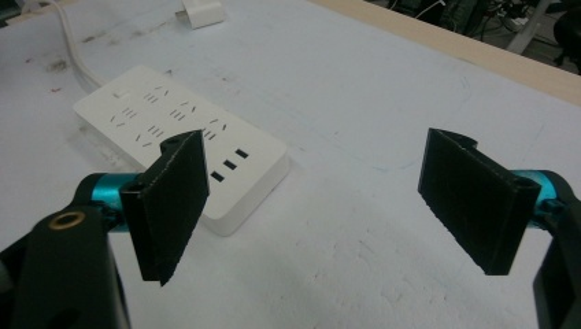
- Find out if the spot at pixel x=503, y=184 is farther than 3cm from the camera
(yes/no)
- Yes
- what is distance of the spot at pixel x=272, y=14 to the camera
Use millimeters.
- Approximately 443mm.
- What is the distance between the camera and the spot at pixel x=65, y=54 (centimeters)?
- Its depth is about 41cm.
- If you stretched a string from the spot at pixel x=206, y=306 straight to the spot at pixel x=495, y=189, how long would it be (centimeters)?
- Around 19cm.
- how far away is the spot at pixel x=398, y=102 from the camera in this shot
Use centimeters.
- Approximately 31cm.
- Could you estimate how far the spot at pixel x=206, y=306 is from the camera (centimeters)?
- Looks like 20cm.
